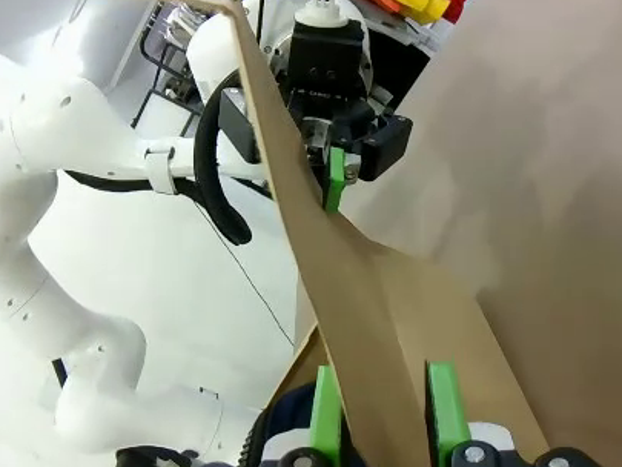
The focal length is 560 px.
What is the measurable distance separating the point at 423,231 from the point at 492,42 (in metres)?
0.239

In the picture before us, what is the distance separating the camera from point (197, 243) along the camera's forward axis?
6.158 feet

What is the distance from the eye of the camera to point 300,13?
1.287ft

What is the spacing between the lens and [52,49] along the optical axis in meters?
3.675

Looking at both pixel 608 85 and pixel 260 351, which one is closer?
pixel 608 85

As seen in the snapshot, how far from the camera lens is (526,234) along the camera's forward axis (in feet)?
1.193

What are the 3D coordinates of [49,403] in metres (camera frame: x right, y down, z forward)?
(-1.219, 0.766, 2.308)

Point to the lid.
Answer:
[347,303]

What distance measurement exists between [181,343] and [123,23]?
4.198 metres

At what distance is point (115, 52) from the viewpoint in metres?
5.203

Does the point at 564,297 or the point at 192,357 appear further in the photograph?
the point at 192,357

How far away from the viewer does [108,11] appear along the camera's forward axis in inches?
171.48

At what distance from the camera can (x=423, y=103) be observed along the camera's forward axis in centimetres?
69.3

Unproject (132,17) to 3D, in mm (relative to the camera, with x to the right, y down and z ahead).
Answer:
(-1799, -2108, 5065)

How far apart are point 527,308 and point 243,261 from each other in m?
1.623

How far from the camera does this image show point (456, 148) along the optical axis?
1.765ft

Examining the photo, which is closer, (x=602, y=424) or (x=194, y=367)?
(x=602, y=424)

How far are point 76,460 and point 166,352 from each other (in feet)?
3.995
